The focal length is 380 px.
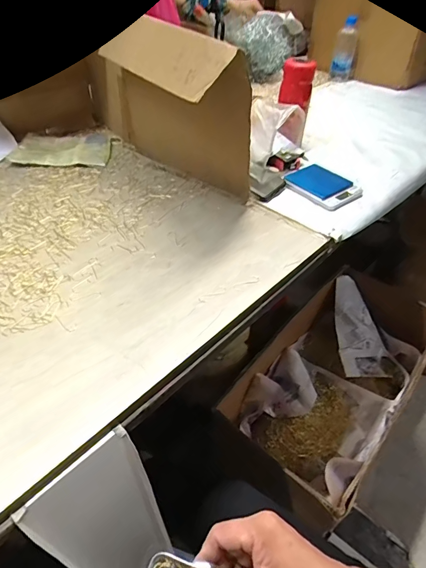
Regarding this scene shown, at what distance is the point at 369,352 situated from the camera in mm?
1008

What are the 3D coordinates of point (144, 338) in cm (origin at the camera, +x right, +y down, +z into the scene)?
(-8.5, 6.7, 47.3)

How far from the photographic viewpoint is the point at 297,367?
0.97 metres

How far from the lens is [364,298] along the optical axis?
1.09 metres

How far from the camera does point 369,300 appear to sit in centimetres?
108.3

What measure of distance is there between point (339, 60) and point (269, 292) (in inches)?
47.73

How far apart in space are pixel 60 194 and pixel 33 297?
0.927 ft

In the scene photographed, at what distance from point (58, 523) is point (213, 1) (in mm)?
1965

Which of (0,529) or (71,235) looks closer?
(0,529)

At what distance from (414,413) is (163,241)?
112.9 centimetres

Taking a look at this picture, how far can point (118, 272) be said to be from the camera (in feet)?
1.85

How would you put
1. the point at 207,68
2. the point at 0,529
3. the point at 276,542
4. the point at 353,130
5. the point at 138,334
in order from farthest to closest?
the point at 353,130 > the point at 207,68 > the point at 138,334 > the point at 0,529 > the point at 276,542

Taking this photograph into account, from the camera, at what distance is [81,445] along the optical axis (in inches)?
14.87

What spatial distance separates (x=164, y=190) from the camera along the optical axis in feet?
2.45

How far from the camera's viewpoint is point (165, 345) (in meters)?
0.46

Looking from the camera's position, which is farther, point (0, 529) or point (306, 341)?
point (306, 341)

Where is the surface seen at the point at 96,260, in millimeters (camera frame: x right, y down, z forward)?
(-177, -35, 583)

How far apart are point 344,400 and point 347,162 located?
1.984 ft

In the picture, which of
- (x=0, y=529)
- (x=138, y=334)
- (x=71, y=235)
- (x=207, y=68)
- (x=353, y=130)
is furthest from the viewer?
(x=353, y=130)

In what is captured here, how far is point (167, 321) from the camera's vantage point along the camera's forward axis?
49.4 centimetres

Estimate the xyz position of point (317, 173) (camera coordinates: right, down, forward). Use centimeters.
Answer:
(22.3, -23.5, 81.4)

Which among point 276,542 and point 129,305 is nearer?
point 276,542

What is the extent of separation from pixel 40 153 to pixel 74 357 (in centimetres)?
57.3
